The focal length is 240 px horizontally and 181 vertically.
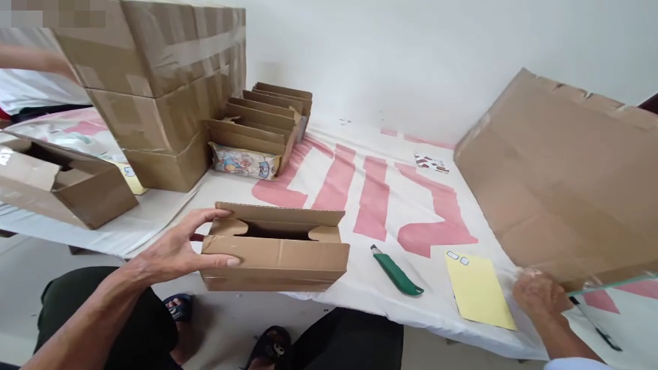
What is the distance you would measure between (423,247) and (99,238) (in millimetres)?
709

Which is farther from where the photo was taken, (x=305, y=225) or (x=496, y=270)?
(x=496, y=270)

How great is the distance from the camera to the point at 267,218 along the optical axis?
365 mm

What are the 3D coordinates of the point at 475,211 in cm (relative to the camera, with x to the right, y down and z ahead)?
(47.0, 12.0, 78.5)

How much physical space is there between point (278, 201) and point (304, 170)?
8.04 inches

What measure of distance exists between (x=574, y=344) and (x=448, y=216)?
42.9cm

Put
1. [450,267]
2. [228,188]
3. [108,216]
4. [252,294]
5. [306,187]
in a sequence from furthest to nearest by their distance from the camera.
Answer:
[252,294] > [306,187] > [228,188] > [450,267] > [108,216]

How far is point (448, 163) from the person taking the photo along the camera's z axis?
104.4 cm

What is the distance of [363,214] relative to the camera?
2.128 feet

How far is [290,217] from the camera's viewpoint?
0.374 m

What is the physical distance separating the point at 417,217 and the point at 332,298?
39.5 cm

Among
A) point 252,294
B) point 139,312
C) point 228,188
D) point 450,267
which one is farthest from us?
point 252,294

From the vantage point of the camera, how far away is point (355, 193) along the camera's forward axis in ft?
2.378

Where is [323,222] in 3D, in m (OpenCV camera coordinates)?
(-0.008, 0.083, 0.387)

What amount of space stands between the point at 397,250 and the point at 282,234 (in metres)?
0.310

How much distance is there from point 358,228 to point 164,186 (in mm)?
499

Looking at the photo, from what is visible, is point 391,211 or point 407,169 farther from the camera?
point 407,169

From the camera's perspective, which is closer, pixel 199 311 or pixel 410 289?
pixel 410 289

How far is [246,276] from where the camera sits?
306 mm

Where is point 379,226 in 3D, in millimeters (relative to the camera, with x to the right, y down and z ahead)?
(131, 147, 615)

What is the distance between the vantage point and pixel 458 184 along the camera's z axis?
2.965ft

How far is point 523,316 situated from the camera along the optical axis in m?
0.472

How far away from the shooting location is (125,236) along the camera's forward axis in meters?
0.431
